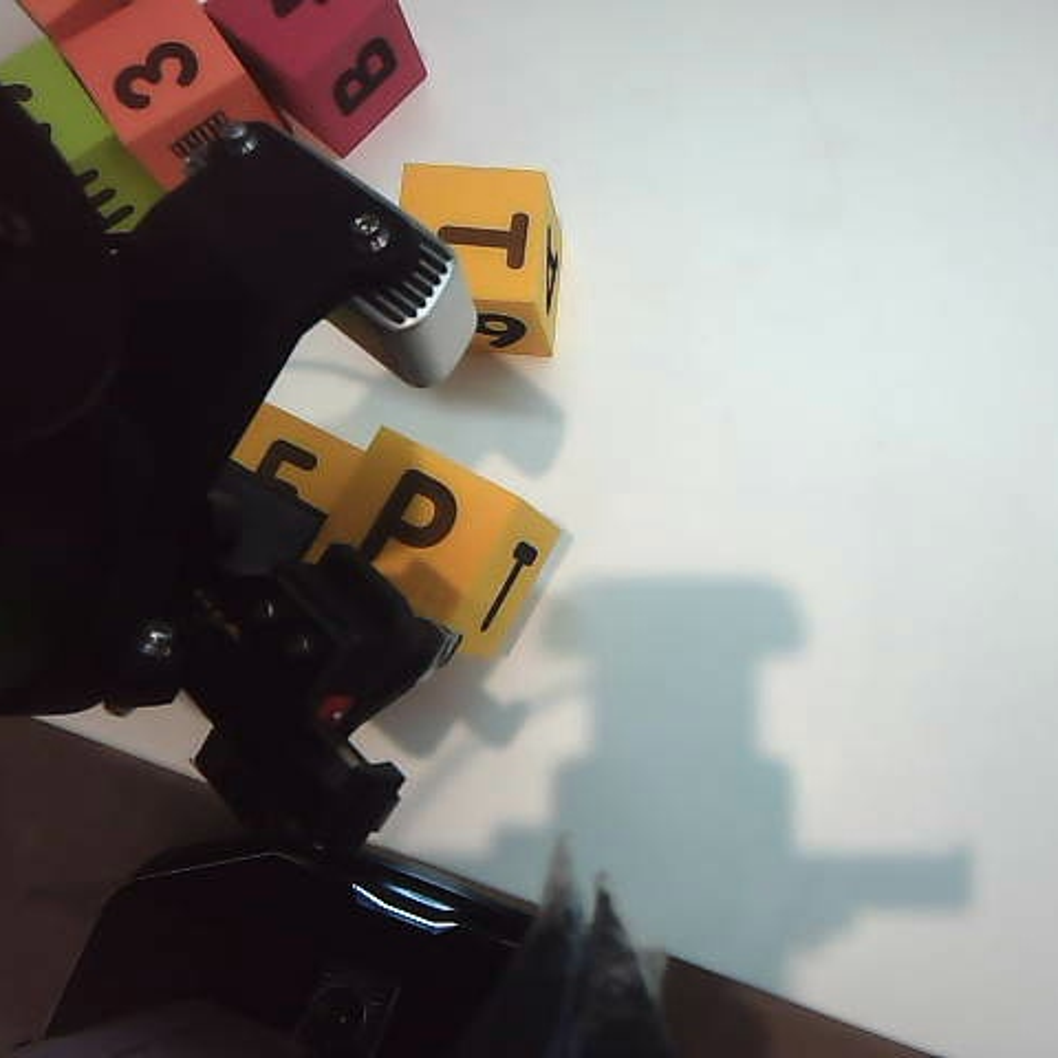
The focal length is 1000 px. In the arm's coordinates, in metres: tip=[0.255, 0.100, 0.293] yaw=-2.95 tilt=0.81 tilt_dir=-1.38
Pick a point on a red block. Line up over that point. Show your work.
Red block: pixel (159, 67)
Going straight down, the gripper lands at: (665, 827)
Error right in the image ≈ -0.185 m
Error up in the image ≈ 0.262 m
Image right, in the arm's axes = (cos(yaw), sin(yaw)) = (cos(-2.95), sin(-2.95)) = (-0.982, -0.190)
Image up, in the arm's axes = (-sin(yaw), cos(yaw)) = (0.190, -0.982)
Move = error right × image right + error up × image up = -0.185 × (-0.982, -0.190) + 0.262 × (0.190, -0.982) = (0.231, -0.222) m
Goal = tip + move = (0.255, 0.100) + (0.231, -0.222) = (0.486, -0.122) m
Length of the move = √(0.231² + (-0.222)²) = 0.320 m
Lined up before the move (within 0.02 m)? 0.320 ≥ 0.02, so no
